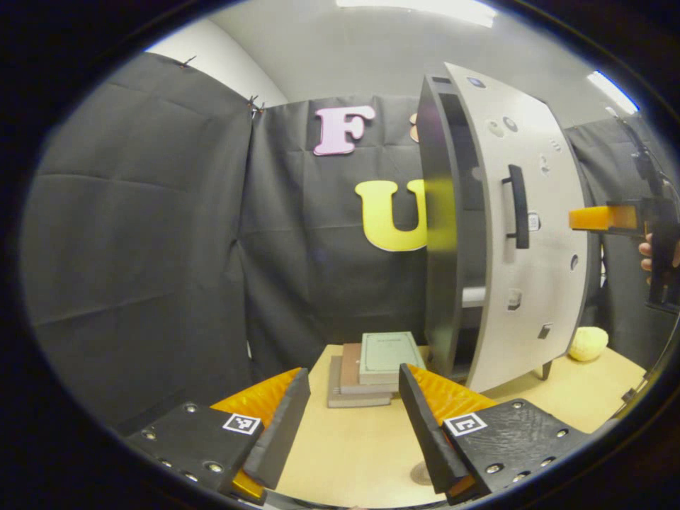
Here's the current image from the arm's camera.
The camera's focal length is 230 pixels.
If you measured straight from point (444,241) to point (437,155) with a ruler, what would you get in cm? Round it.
26
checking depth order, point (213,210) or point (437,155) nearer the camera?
point (437,155)
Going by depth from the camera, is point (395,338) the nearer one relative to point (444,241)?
No.
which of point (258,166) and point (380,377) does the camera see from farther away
point (258,166)
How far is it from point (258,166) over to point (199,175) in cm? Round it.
30
